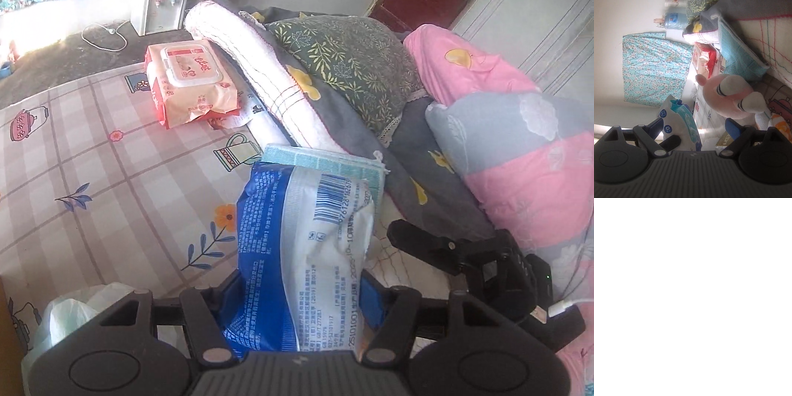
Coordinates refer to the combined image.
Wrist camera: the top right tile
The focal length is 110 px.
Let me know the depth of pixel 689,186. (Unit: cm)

3.8 centimeters

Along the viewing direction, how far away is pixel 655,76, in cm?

195.5 centimeters

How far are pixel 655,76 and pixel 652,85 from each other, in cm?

21.2 centimeters

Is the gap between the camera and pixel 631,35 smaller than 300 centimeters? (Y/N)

Y

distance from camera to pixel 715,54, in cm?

29.0 centimeters

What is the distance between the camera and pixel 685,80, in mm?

2034 millimeters

